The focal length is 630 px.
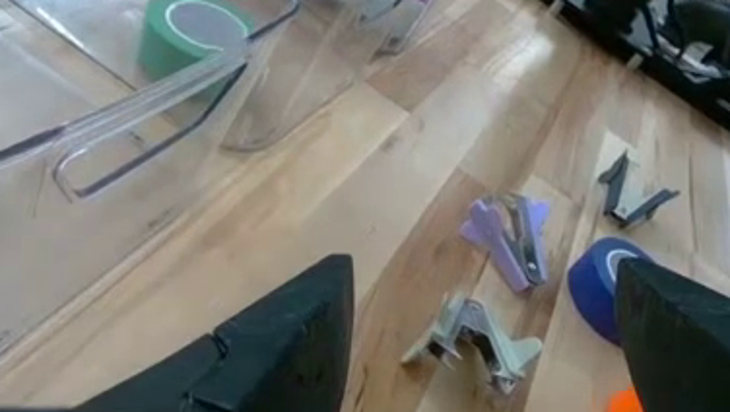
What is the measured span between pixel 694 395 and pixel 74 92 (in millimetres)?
295

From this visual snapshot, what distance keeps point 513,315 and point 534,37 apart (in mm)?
378

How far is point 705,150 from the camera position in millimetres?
600

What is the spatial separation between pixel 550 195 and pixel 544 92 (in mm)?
146

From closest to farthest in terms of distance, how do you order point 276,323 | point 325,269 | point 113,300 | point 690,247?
point 276,323
point 325,269
point 113,300
point 690,247

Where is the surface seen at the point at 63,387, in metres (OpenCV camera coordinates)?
(-0.095, 0.058, 0.212)

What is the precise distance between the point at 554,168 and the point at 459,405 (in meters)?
0.228

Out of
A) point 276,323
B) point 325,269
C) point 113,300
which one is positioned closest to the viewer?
point 276,323

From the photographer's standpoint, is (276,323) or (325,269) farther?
(325,269)

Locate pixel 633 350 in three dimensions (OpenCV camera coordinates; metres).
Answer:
(0.042, 0.023, 0.096)

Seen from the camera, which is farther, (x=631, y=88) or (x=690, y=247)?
(x=631, y=88)

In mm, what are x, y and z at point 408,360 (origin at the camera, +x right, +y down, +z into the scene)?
(19, 66, 272)

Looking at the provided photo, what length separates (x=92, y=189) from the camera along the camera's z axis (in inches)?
10.55

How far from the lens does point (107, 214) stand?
0.866 feet

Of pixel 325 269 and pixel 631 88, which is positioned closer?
pixel 325 269

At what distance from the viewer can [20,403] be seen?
0.204 metres

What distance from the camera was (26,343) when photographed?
217mm

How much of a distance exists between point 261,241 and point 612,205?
263 millimetres

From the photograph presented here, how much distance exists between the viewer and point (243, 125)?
336 mm

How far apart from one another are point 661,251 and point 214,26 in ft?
1.071

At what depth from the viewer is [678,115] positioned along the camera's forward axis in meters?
0.638

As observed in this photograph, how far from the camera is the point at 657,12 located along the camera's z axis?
2.254 feet

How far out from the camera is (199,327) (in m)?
0.245
